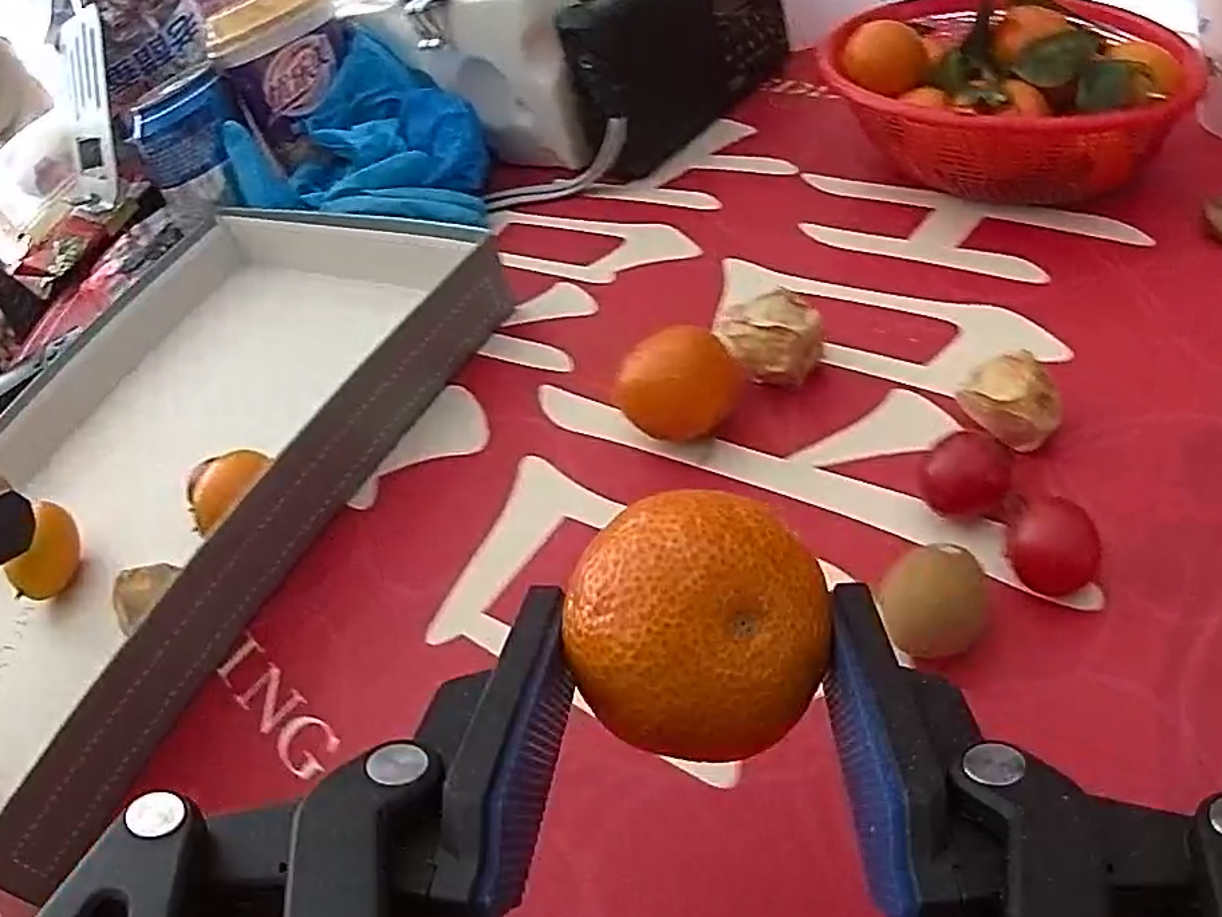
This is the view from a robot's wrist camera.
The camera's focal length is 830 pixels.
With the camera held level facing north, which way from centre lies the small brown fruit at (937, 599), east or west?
east
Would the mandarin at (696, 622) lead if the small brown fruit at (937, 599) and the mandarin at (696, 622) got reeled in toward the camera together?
yes
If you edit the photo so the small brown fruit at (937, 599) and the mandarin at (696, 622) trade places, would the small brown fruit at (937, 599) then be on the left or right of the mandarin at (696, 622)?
left
